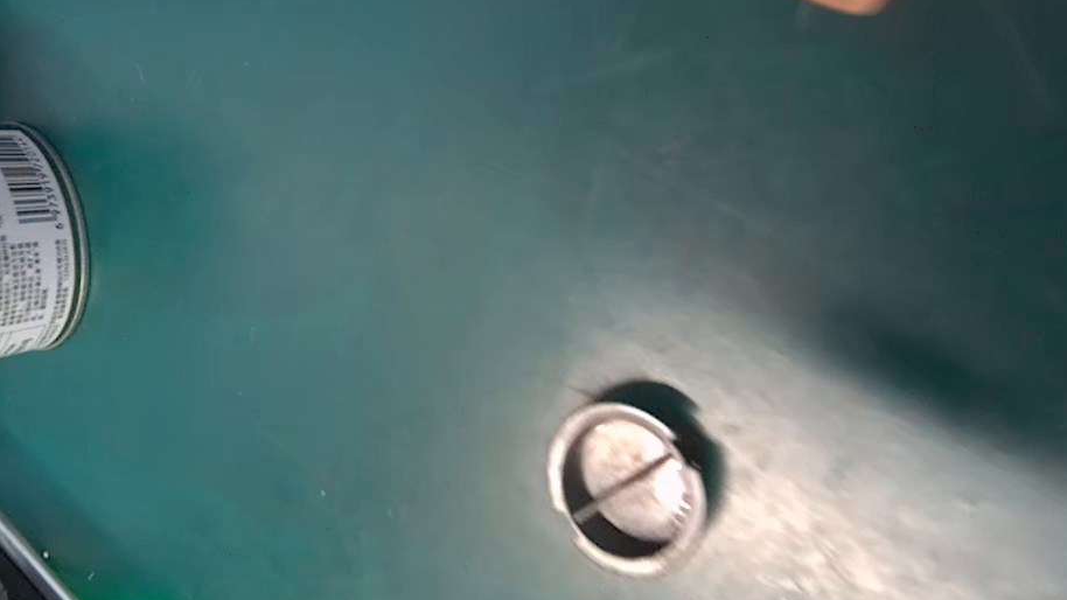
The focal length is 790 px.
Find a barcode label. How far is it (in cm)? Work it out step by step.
Location: (27, 181)
Opposite edges: (5, 134), (43, 222)
Apparent span = √((43 - 5)² + (222 - 134)²) = 96 px
Real span ≈ 2.9 cm
Depth = focal length · real span / apparent span = 790 · 2.9 / 96 = 23.9 cm
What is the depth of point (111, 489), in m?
0.276
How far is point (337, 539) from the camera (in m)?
0.221
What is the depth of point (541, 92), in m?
0.165
